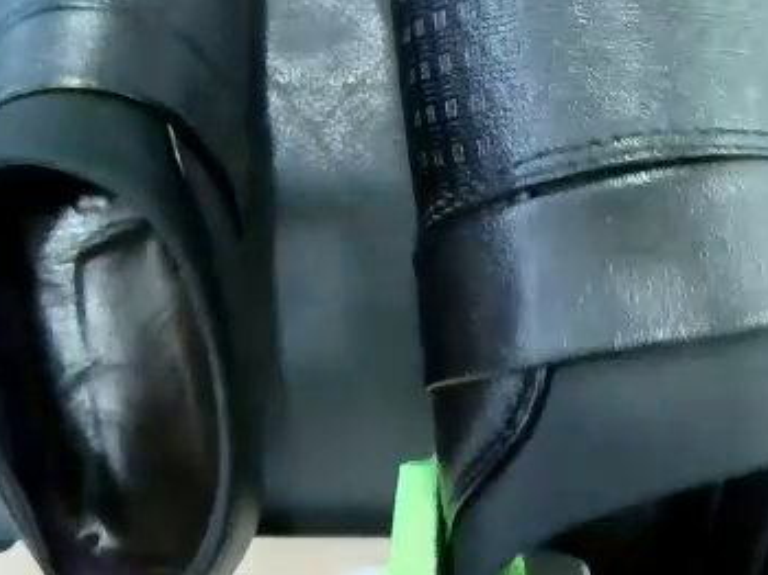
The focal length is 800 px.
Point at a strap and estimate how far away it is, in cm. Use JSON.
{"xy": [692, 253], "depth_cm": 8.6}
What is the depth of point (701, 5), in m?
0.087
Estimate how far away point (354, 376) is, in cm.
24.1
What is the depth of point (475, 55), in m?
0.093
